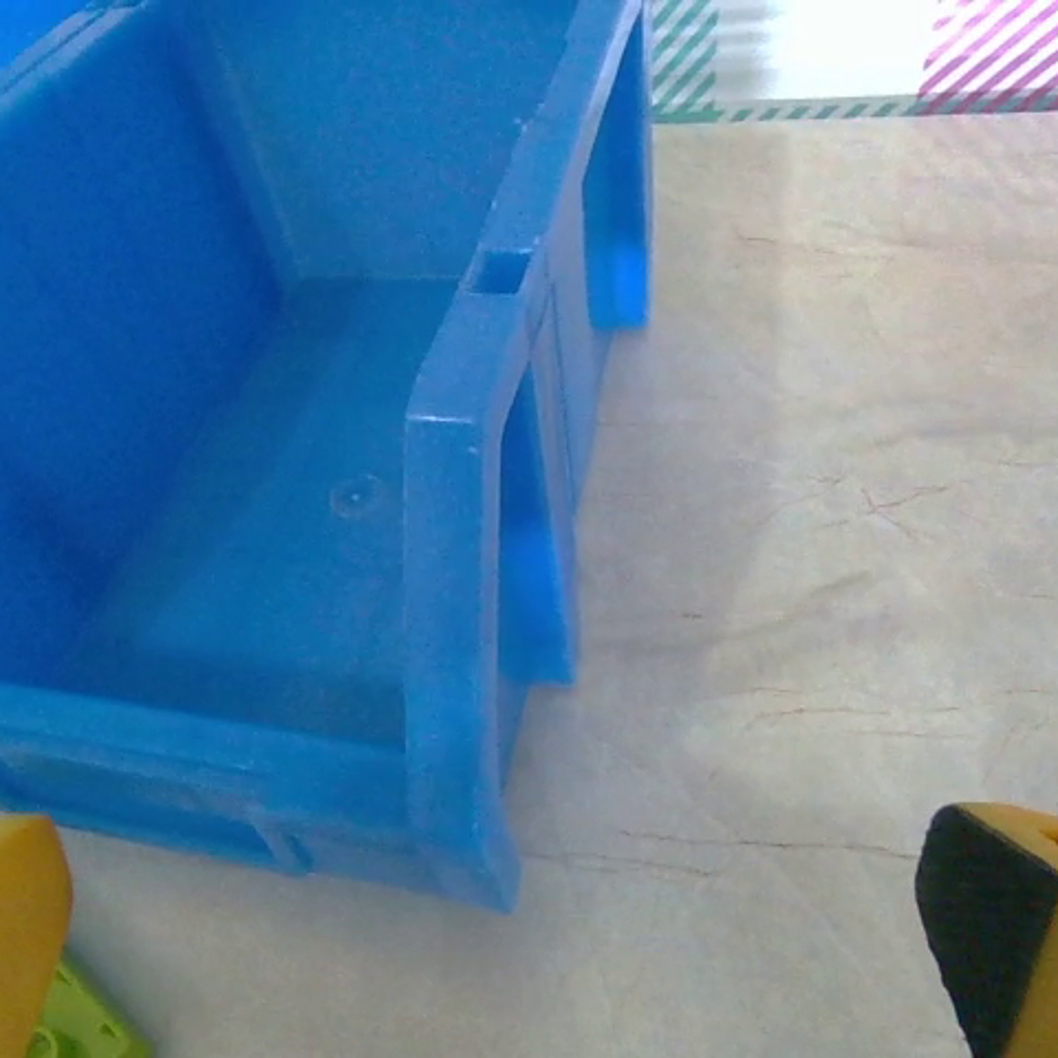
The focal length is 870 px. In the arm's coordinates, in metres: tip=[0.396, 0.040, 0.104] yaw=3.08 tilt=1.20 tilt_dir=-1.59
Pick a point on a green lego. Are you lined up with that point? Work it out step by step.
Green lego: at (84, 1026)
Going straight down, the gripper lands at: (560, 1051)
Offset right in the picture ≈ -0.093 m
Offset up in the picture ≈ 0.006 m
Picture right, in the arm's axes = (cos(yaw), sin(yaw)) = (cos(3.08), sin(3.08)) = (-0.998, 0.062)
Picture up, in the arm's axes = (-sin(yaw), cos(yaw)) = (-0.062, -0.998)
Move = offset right · picture right + offset up · picture up = -0.093 · (-0.998, 0.062) + 0.006 · (-0.062, -0.998) = (0.092, -0.012) m
New position = tip + move = (0.396, 0.040) + (0.092, -0.012) = (0.488, 0.028) m
Length of the move = √(0.092² + (-0.012)²) = 0.093 m
Lined up (within 0.02 m)? 0.093 ≥ 0.02, so no
